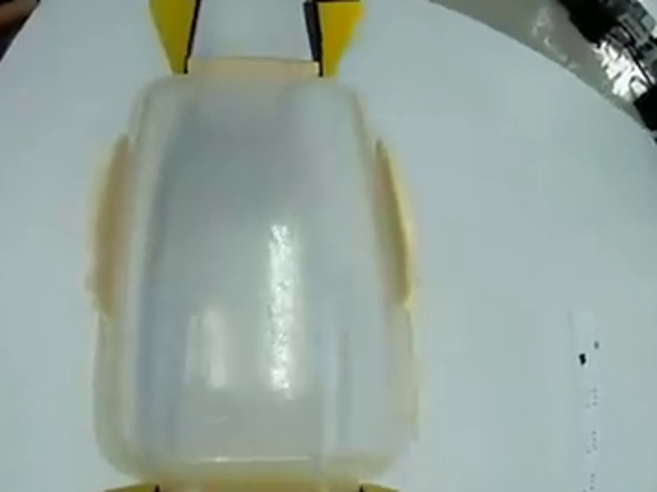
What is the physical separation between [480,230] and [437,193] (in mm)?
49

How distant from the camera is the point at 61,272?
0.208 m

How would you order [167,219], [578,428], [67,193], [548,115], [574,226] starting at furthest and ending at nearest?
1. [548,115]
2. [574,226]
3. [578,428]
4. [67,193]
5. [167,219]

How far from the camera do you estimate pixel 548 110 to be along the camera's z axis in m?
0.470

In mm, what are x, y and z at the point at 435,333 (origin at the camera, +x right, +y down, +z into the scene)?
(80, 61, 273)

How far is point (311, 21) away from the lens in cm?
16.8

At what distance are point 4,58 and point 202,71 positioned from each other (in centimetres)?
28.9

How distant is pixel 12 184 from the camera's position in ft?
0.715

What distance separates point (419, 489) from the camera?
22.6 cm

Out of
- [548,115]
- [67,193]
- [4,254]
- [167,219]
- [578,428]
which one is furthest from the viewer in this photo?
[548,115]

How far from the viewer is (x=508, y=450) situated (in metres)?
0.257

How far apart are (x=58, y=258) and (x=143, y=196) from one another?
0.097 metres

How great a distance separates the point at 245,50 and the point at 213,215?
0.227 m

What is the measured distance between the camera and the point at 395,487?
8.72 inches

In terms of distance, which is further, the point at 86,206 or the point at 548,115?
the point at 548,115

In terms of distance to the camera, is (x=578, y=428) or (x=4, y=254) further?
(x=578, y=428)

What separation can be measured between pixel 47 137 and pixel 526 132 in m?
0.493

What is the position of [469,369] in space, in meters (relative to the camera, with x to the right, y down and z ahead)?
(0.109, 0.088, 0.271)

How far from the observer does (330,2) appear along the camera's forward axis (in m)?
0.158

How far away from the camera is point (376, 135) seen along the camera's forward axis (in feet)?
1.078

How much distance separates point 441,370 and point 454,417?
0.036m

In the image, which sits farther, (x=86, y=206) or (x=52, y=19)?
(x=52, y=19)

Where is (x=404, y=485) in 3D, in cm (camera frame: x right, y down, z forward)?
(5.8, 15.7, 22.4)
